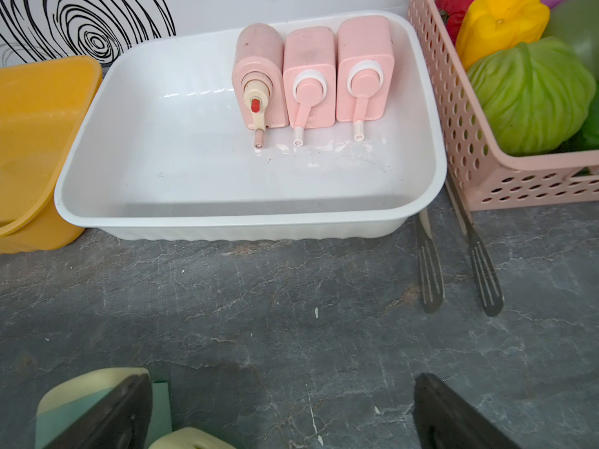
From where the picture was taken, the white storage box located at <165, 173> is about 34.3 cm away.
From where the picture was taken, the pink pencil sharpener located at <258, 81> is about 27.8 cm away.
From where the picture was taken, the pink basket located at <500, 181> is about 21.4 cm away.
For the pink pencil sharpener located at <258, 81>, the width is 5.1 cm.
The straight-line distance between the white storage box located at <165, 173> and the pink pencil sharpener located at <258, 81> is 15.7 cm.
